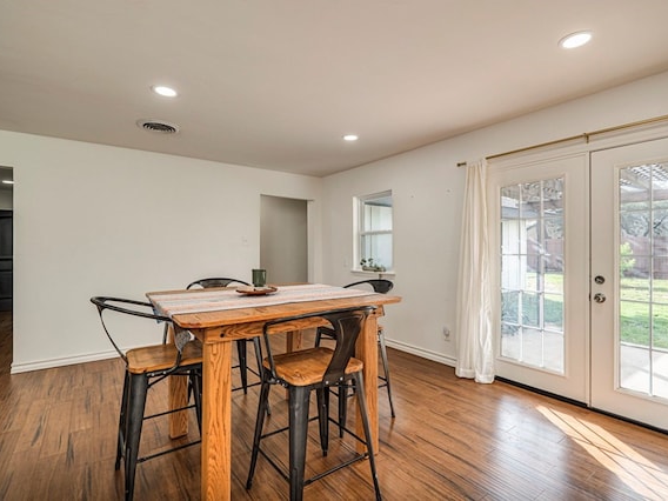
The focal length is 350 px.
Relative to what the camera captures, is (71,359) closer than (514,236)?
No

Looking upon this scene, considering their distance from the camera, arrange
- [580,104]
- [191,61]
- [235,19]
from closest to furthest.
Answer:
[235,19] < [191,61] < [580,104]

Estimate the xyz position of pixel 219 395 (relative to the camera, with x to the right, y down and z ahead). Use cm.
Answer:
(-51, 65, 160)

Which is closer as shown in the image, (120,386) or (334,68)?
(334,68)

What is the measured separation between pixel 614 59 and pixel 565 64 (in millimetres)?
276

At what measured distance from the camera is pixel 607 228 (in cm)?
257

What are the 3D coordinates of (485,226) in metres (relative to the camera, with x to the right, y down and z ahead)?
(1.41, -0.22, 3.25)

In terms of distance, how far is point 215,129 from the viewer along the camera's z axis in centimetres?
351

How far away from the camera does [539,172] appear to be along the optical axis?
2976 millimetres

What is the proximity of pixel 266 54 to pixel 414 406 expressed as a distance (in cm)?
268

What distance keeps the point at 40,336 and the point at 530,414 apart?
183 inches

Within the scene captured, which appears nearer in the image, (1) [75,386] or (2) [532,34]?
(2) [532,34]

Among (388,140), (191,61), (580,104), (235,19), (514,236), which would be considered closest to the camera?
(235,19)

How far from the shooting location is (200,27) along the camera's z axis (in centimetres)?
190

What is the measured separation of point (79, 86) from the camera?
2.58 m

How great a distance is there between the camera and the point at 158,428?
2.43m

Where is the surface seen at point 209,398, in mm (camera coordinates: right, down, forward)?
(-550, 656, 1582)

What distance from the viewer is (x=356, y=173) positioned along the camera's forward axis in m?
5.08

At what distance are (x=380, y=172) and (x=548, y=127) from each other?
2.11 m

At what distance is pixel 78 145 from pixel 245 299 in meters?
3.20

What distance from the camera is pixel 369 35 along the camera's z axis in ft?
6.43

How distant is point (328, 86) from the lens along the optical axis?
258 cm

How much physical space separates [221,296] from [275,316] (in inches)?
28.1
